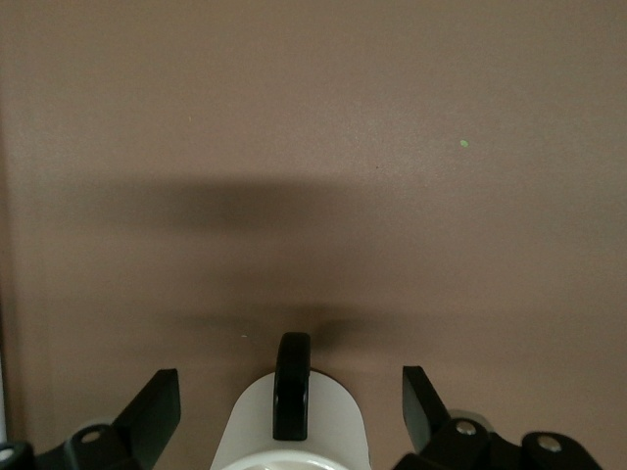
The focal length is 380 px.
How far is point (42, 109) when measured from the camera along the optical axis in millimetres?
220

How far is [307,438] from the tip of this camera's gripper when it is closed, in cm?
3.8

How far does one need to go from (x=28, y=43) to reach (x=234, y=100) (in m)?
0.121

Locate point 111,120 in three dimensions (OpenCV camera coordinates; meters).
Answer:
(-0.120, -0.068, 0.220)

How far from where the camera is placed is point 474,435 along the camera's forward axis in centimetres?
10.0

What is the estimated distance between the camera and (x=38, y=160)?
22.5 centimetres

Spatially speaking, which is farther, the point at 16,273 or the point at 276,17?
the point at 16,273

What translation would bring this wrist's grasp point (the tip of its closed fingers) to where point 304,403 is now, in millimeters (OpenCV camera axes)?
(5, 17, 10)

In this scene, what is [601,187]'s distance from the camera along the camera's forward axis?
0.221 meters

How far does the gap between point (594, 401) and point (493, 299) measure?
0.321 feet

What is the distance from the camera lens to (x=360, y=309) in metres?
0.236

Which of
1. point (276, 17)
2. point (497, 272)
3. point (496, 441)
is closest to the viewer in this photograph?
point (496, 441)

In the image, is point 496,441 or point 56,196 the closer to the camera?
point 496,441

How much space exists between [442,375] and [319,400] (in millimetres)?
84

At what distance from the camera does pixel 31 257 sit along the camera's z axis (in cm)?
23.5

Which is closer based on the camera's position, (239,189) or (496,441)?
(496,441)

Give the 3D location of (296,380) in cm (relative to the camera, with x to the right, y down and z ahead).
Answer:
(-0.9, 6.7, 17.7)

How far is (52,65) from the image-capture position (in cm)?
21.6

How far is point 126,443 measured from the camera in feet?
0.362

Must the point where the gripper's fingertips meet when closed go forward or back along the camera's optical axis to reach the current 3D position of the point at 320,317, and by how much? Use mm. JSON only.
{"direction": "forward", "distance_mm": 73}

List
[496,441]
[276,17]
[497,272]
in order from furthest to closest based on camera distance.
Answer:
[497,272], [276,17], [496,441]

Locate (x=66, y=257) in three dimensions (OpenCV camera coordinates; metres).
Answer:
(-0.156, 0.013, 0.234)

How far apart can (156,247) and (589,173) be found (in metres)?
0.262

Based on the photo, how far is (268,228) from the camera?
229 mm

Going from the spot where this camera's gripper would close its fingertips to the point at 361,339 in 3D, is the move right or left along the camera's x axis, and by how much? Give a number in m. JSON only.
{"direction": "right", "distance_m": 0.039}

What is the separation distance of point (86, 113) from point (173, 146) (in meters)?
0.054

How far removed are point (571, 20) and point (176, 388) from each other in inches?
10.67
